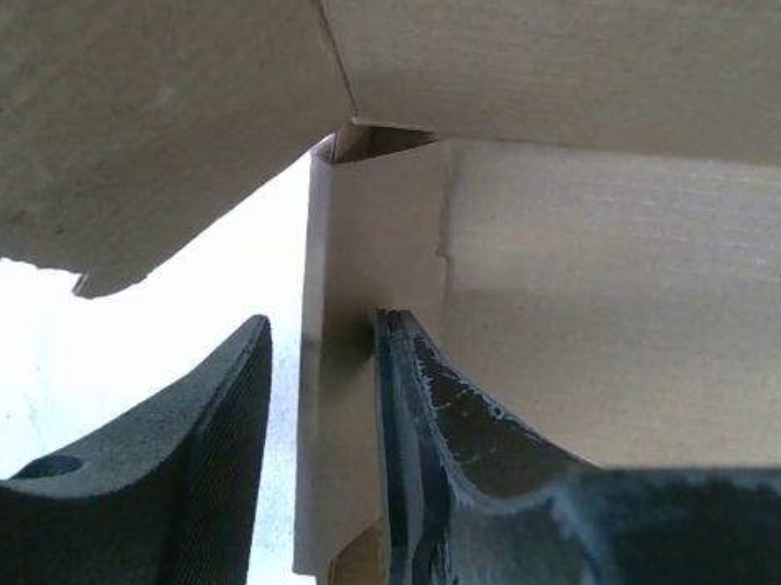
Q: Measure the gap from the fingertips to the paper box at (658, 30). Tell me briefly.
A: Looks like 8.9 centimeters.
